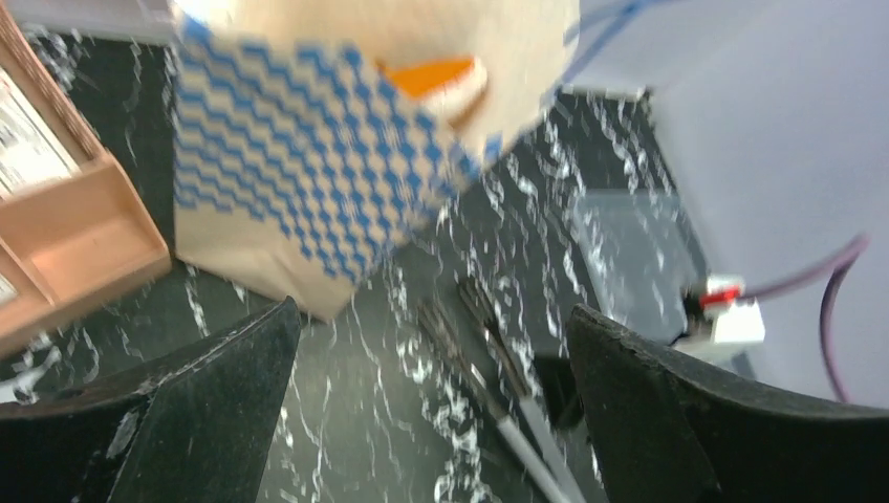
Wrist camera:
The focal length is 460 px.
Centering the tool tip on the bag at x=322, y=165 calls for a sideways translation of 7.0 cm to the left.
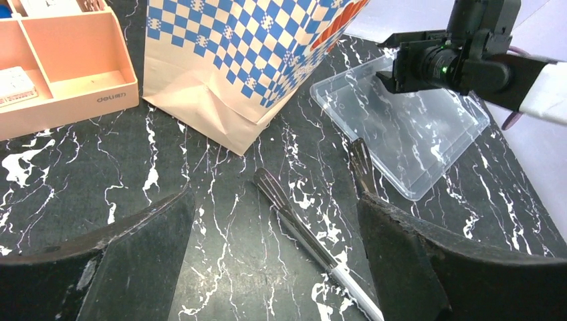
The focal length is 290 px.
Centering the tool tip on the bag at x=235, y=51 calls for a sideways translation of 4.2 cm to the left.
